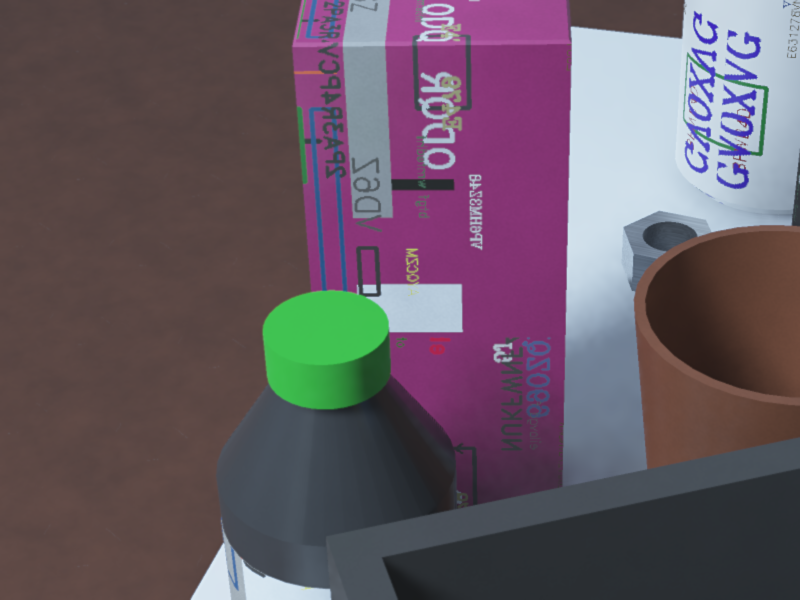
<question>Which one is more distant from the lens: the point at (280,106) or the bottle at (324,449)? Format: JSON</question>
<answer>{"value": "point at (280,106)"}</answer>
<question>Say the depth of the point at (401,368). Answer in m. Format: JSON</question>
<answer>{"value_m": 0.496}</answer>
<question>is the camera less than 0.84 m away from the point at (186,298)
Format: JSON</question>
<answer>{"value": false}</answer>
